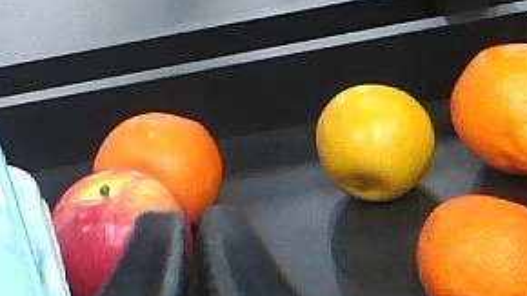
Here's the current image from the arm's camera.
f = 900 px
Is the lemon lost if only the right half of the frame is kept?
A: no
B: yes

A

In photo terms, if a rope tied to the lemon is pulled leftwards, does the lemon move away from the centre or toward the centre?
A: toward the centre
B: away from the centre

A

